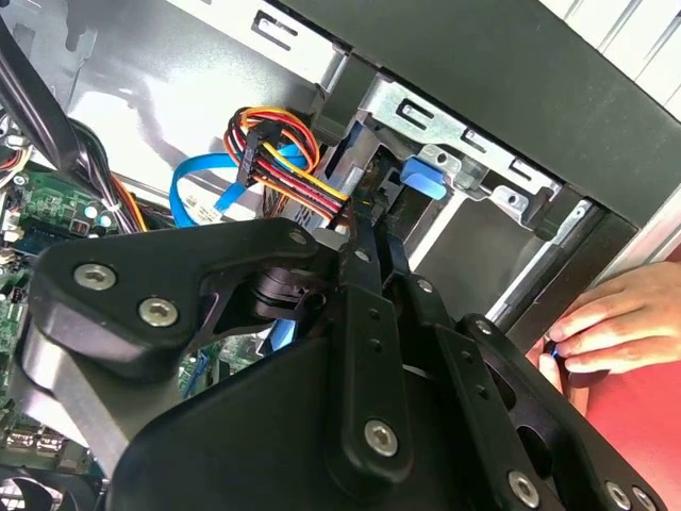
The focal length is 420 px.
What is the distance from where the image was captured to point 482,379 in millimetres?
90

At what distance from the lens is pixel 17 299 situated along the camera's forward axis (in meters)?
0.294

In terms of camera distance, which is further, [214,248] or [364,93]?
[364,93]

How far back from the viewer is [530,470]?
71mm

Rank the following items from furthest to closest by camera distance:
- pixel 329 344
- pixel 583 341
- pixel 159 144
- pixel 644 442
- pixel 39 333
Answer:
1. pixel 644 442
2. pixel 583 341
3. pixel 159 144
4. pixel 329 344
5. pixel 39 333

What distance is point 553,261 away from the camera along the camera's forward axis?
0.549 ft

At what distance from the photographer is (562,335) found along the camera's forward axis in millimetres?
412

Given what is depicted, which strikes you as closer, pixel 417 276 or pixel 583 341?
pixel 417 276

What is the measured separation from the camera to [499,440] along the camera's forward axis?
75mm

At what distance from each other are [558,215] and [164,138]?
0.243 meters

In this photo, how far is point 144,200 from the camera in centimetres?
29.2

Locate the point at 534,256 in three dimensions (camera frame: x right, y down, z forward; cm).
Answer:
(7.9, 0.1, 16.9)

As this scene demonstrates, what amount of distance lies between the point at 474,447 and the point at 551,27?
4.50 inches

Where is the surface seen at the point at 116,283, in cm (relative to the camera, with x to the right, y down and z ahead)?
(-3.9, 0.5, 7.3)

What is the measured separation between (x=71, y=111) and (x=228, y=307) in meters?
0.233

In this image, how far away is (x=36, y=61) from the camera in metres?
0.196

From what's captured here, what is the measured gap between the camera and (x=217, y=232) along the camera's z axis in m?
0.100

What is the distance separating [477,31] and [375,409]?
0.340 ft

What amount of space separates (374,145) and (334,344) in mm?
96

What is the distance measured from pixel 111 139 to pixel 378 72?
0.224 m

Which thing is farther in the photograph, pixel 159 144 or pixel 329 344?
pixel 159 144

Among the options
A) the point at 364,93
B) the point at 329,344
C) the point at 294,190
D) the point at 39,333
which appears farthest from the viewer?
the point at 294,190

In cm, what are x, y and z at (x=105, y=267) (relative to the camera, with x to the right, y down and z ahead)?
(-4.1, 0.3, 7.4)
